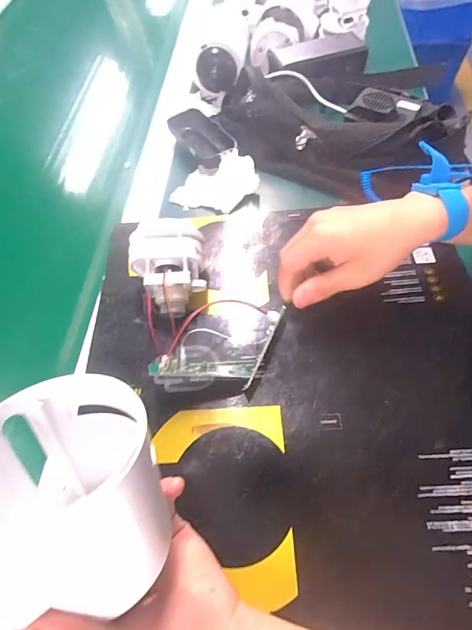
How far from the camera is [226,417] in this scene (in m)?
0.302

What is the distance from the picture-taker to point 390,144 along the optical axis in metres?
0.399

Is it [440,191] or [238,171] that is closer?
[440,191]

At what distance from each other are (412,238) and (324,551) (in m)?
0.239

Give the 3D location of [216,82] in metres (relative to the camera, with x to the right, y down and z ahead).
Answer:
(-0.027, -0.320, 0.501)

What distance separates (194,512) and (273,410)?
0.097 m

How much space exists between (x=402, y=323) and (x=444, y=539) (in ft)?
0.564

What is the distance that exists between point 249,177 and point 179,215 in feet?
0.314

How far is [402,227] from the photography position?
28.0 centimetres

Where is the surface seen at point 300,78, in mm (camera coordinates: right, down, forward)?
(85, -312, 479)

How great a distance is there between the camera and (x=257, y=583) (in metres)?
0.245

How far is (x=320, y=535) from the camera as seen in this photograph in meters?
0.261

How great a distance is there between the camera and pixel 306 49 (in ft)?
1.645

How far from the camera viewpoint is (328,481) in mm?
275

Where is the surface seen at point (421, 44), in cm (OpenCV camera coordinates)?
(80.3, -117.0, 157.3)

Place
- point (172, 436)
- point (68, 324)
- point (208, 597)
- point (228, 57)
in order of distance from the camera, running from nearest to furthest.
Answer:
1. point (208, 597)
2. point (172, 436)
3. point (228, 57)
4. point (68, 324)

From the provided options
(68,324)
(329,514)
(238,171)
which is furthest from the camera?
(68,324)

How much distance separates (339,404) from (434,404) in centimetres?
7.8

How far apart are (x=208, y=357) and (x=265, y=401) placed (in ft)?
0.216

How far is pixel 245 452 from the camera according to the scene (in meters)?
0.287

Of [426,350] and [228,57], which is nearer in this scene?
[426,350]

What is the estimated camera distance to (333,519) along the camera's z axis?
0.264 meters

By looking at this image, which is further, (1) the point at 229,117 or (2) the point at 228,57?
(2) the point at 228,57
